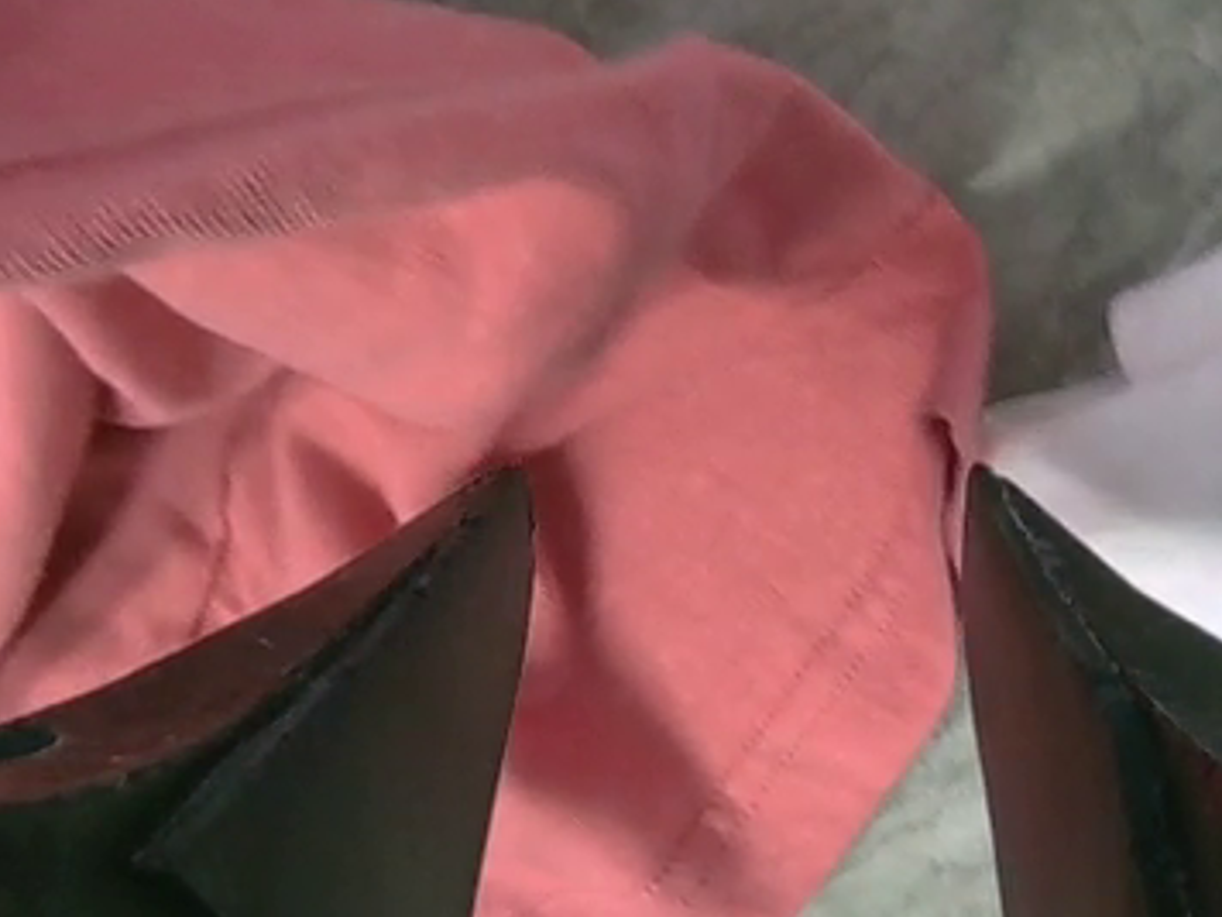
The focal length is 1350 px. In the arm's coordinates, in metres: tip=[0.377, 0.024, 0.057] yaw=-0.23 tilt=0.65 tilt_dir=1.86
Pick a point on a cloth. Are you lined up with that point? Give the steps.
Cloth: pixel (42, 396)
Where the gripper would land if lowered vertically: (835, 411)
Error right in the image ≈ -0.095 m
Error up in the image ≈ 0.003 m
Image right, in the arm's axes = (cos(yaw), sin(yaw)) = (cos(-0.23), sin(-0.23)) = (0.974, -0.228)
Image up, in the arm's axes = (-sin(yaw), cos(yaw)) = (0.228, 0.974)
Move = error right × image right + error up × image up = -0.095 × (0.974, -0.228) + 0.003 × (0.228, 0.974) = (-0.092, 0.025) m
New position = tip + move = (0.377, 0.024) + (-0.092, 0.025) = (0.285, 0.049) m
Length of the move = √((-0.092)² + 0.025²) = 0.095 m
Lined up (within 0.02 m)? 0.095 ≥ 0.02, so no
